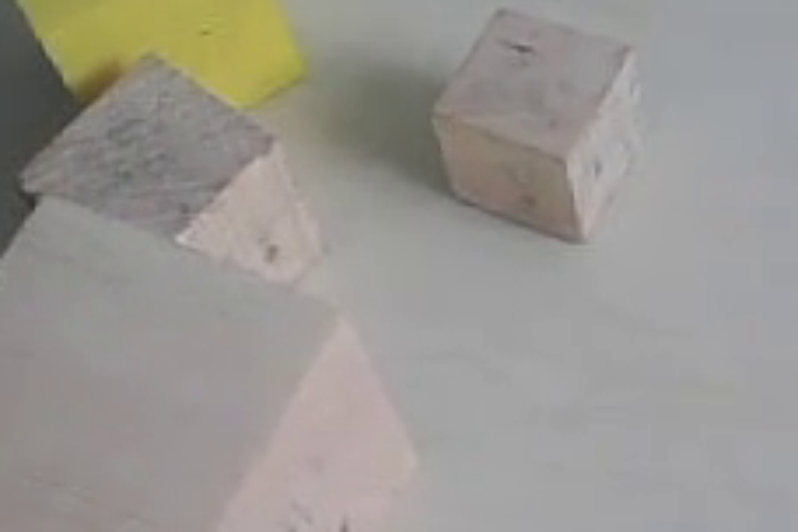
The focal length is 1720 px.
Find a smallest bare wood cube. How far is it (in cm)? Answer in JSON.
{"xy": [537, 117], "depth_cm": 43.8}
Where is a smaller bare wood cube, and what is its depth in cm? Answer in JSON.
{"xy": [162, 152], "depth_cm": 42.6}
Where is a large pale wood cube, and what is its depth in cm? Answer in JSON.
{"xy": [148, 449], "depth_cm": 35.7}
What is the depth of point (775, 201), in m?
0.465
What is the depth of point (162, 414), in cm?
36.0
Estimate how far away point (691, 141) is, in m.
0.478
